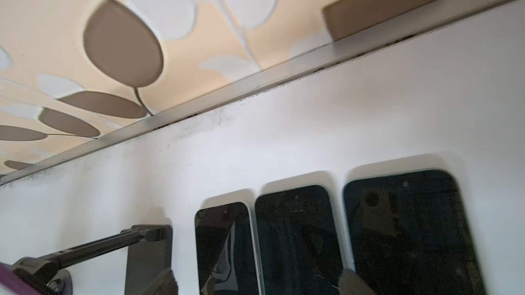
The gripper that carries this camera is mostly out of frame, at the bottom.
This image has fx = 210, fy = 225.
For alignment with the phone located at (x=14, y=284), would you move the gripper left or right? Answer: Left
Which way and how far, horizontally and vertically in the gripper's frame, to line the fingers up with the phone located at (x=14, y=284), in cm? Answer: Left by 16.1 centimeters; down by 4.5 centimeters
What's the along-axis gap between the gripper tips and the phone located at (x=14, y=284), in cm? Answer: 3.1 centimeters
